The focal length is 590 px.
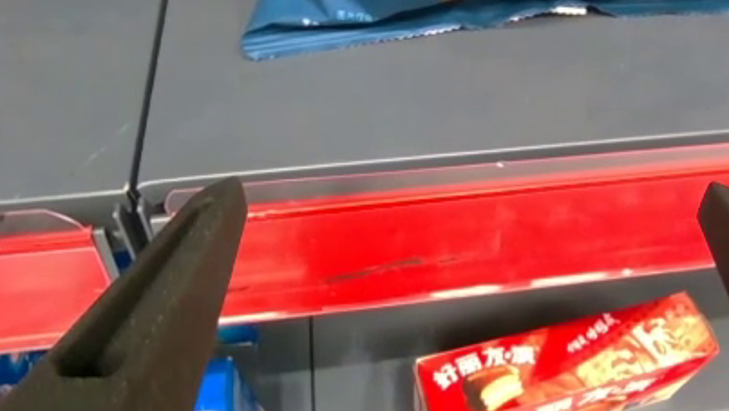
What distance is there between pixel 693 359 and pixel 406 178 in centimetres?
38.0

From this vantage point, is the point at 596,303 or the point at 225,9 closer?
the point at 225,9

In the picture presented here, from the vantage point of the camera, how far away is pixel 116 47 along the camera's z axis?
21.9 centimetres

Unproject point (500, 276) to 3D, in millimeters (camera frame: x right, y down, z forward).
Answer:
(46, 24, 194)

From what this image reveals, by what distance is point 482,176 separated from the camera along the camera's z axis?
6.91 inches

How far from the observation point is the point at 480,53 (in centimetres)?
20.5

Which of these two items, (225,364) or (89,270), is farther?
(225,364)

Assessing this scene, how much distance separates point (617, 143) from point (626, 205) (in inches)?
0.79

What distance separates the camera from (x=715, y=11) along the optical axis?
0.21 meters

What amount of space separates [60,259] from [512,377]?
1.132ft

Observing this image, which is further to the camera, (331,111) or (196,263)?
(331,111)

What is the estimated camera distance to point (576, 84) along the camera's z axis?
0.635 ft

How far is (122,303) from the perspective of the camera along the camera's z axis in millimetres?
88

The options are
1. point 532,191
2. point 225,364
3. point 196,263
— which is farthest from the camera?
point 225,364

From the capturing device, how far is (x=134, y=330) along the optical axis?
0.277 ft

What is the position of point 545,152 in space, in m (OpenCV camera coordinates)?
(0.057, -0.016, 0.178)

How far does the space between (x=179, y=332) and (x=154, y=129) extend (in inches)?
4.65

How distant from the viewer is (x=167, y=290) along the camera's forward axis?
0.09 m

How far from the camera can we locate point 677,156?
6.88 inches

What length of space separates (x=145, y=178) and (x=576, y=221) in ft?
0.44

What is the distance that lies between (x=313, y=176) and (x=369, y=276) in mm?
37

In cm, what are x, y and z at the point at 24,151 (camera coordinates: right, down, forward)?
(-10.4, -1.7, 19.5)

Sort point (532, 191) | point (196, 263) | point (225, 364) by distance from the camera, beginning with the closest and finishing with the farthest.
point (196, 263) → point (532, 191) → point (225, 364)
